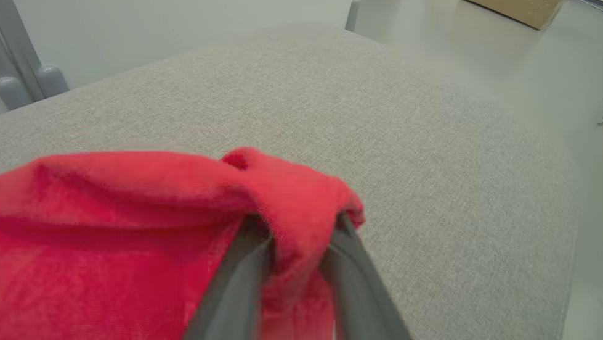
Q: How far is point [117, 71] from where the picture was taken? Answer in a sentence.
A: The camera is separated from point [117, 71] by 62.4 cm.
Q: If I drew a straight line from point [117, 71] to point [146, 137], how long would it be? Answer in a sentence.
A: The vector from point [117, 71] to point [146, 137] has a length of 49.3 cm.
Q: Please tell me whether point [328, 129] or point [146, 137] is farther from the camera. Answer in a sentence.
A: As for point [328, 129] and point [146, 137], the farther away is point [328, 129].
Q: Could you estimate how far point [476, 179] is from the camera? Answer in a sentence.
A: From the lens, point [476, 179] is about 29.8 cm away.
